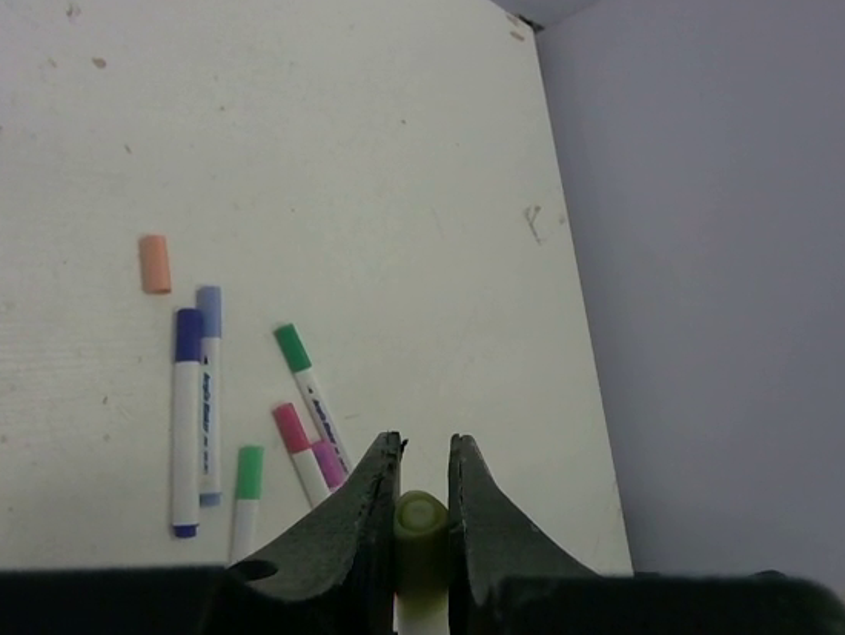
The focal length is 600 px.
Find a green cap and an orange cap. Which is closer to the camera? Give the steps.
Green cap: at (286, 335), depth ≈ 38.2 cm
Orange cap: at (154, 254), depth ≈ 32.0 cm
Depths: 32.0 < 38.2
Closer: orange cap
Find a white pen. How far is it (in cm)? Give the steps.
Pixel: (208, 297)
Edges: (209, 286), (212, 504)
Span in pixels = √((212 - 209)² + (504 - 286)²) = 218 px
Physical span ≈ 12.3 cm
Depth = focal length · physical span / span in pixels = 600 · 12.3 / 218 = 33.9 cm
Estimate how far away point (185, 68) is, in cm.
36.1
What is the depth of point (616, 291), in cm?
76.8
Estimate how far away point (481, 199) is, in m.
0.599
